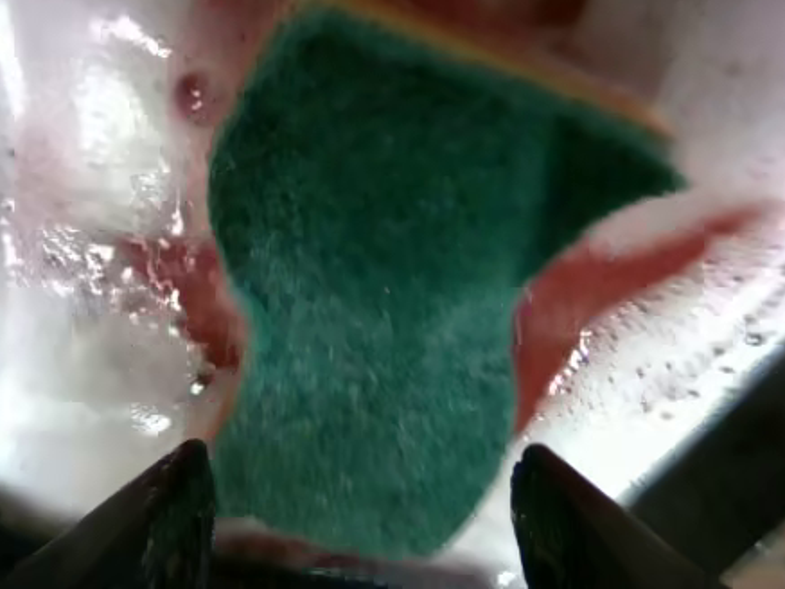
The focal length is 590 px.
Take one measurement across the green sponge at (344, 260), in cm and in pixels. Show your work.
Actual span ≈ 7.7 cm
Edges: (211, 176), (510, 365)
Span in the image = √((510 − 211)² + (365 − 176)²) = 354 px
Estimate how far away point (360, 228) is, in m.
0.110
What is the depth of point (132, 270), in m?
0.120
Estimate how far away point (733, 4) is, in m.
0.095
